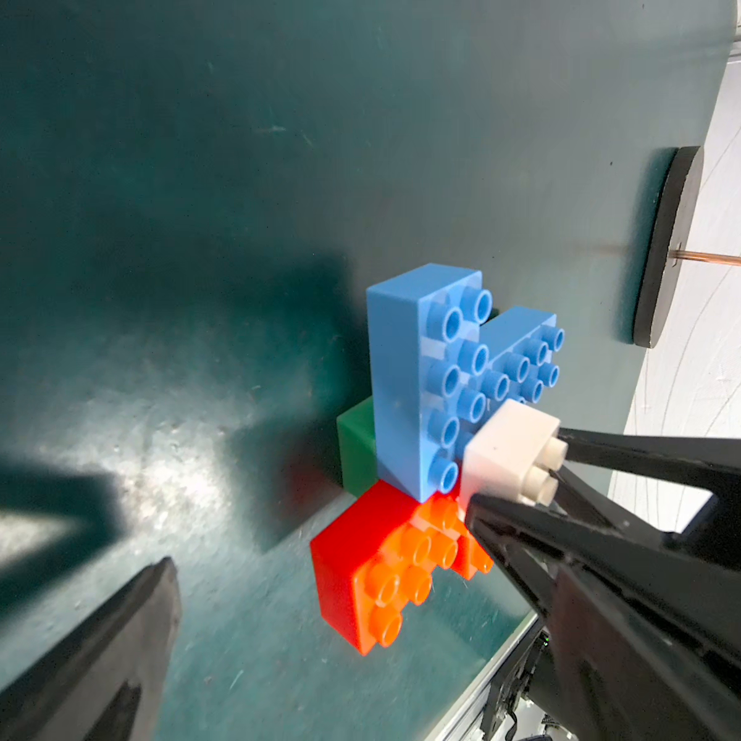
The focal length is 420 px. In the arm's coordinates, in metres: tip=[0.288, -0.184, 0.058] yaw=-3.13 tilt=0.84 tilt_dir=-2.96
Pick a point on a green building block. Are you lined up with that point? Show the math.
Green building block: pixel (357, 438)
Going straight down, the gripper lands at: (249, 499)
Gap right in the image ≈ 0.036 m
Gap up in the image ≈ 0.009 m
Image right, in the arm's axes = (cos(yaw), sin(yaw)) = (cos(-3.13), sin(-3.13)) = (-1.000, -0.012)
Image up, in the arm's axes = (-sin(yaw), cos(yaw)) = (0.012, -1.000)
Move = gap right × image right + gap up × image up = 0.036 × (-1.000, -0.012) + 0.009 × (0.012, -1.000) = (-0.036, -0.009) m
Target = tip + move = (0.288, -0.184) + (-0.036, -0.009) = (0.252, -0.193) m
Distance to move = √((-0.036)² + (-0.009)²) = 0.037 m
Lined up (within 0.02 m)? 0.037 ≥ 0.02, so no
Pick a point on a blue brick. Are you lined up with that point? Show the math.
Blue brick: pixel (428, 310)
Going straight down, the gripper lands at: (249, 499)
Gap right in the image ≈ 0.038 m
Gap up in the image ≈ 0.055 m
Image right, in the arm's axes = (cos(yaw), sin(yaw)) = (cos(-3.13), sin(-3.13)) = (-1.000, -0.012)
Image up, in the arm's axes = (-sin(yaw), cos(yaw)) = (0.012, -1.000)
Move = gap right × image right + gap up × image up = 0.038 × (-1.000, -0.012) + 0.055 × (0.012, -1.000) = (-0.037, -0.055) m
Target = tip + move = (0.288, -0.184) + (-0.037, -0.055) = (0.251, -0.239) m
Distance to move = √((-0.037)² + (-0.055)²) = 0.066 m
Lined up (within 0.02 m)? 0.066 ≥ 0.02, so no
